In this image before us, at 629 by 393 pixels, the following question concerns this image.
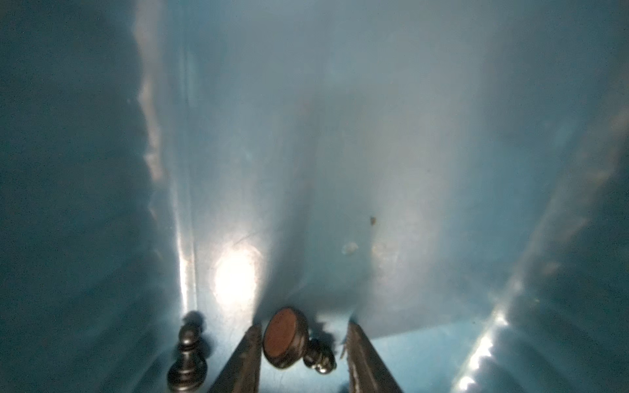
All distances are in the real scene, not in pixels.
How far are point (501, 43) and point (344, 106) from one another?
0.04 metres

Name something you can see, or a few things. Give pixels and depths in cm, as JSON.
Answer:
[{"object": "black pawn", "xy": [187, 357], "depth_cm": 9.3}]

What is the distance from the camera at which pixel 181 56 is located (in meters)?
0.07

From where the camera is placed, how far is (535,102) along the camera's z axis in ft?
0.21

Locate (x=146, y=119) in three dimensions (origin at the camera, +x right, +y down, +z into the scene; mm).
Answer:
(-50, -28, 70)

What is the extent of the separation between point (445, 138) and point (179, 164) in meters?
0.09

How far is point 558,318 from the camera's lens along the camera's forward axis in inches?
3.06

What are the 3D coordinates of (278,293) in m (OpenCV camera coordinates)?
(-0.010, 0.031, 0.091)

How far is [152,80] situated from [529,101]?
113 mm

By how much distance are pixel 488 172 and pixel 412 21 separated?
0.163 ft

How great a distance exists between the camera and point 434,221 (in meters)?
0.08

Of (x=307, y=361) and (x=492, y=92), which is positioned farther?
(x=307, y=361)

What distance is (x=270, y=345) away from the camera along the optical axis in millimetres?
87

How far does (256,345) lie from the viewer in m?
0.08

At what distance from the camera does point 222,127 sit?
0.07 metres

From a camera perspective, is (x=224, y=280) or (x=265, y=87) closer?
(x=265, y=87)

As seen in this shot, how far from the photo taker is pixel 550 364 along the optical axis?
3.10 inches
